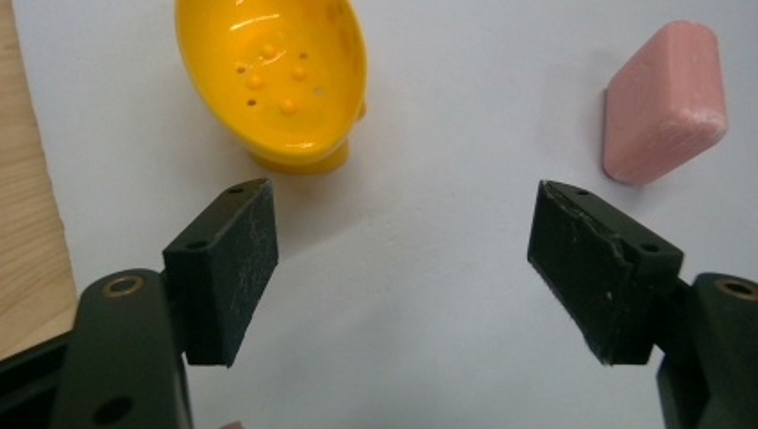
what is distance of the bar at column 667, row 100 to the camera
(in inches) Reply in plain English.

The bar at column 667, row 100 is at a depth of 7.2 in.

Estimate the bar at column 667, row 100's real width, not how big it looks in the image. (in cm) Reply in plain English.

The width across the bar at column 667, row 100 works out to 6.3 cm.

